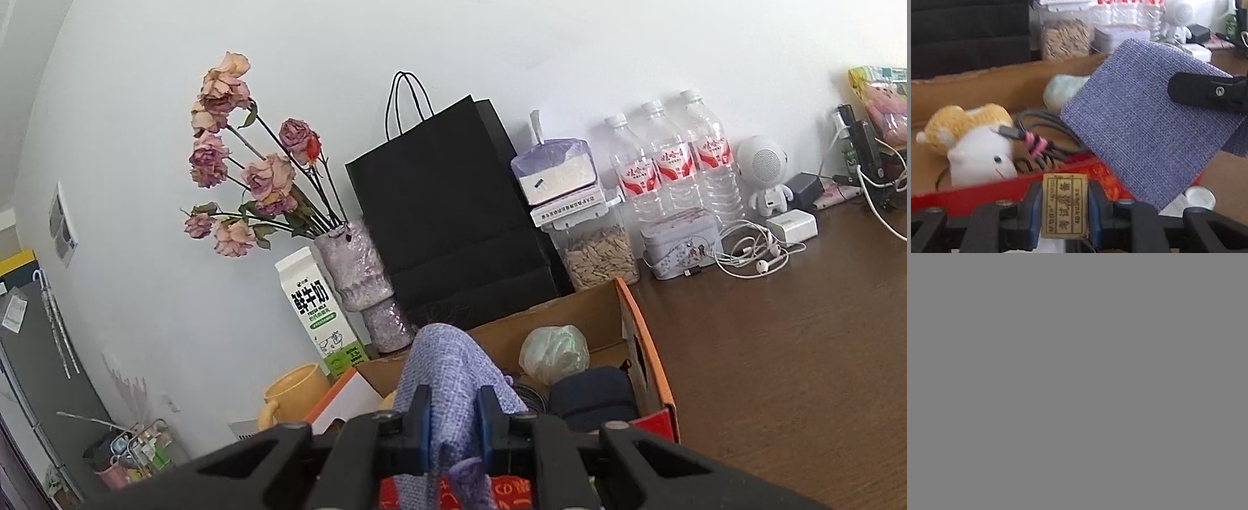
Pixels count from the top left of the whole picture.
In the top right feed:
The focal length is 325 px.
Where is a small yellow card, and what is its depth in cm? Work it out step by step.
Location: (1066, 206)
Edge pixels: (1064, 239), (1065, 173)
Size in the image = sqrt((1065 - 1064)**2 + (239 - 173)**2) = 66 px
Physical size ~ 2.6 cm
Depth = focal length * physical size / size in the image = 325 * 2.6 / 66 = 12.8 cm
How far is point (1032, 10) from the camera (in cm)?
59.7
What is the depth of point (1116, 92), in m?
0.21
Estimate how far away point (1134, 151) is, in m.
0.19
